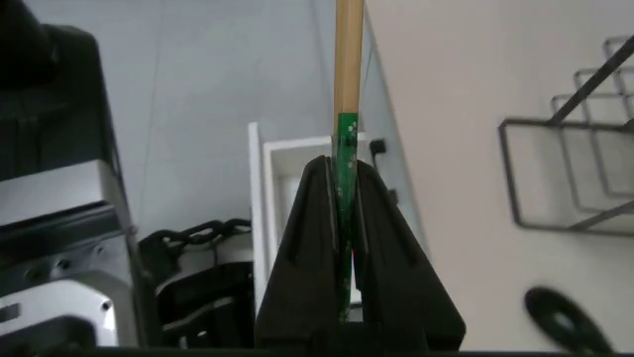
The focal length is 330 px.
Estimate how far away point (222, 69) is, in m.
1.404
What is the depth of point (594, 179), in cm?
30.6
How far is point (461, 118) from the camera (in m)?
0.332
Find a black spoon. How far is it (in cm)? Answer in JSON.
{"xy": [560, 317], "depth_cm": 24.3}
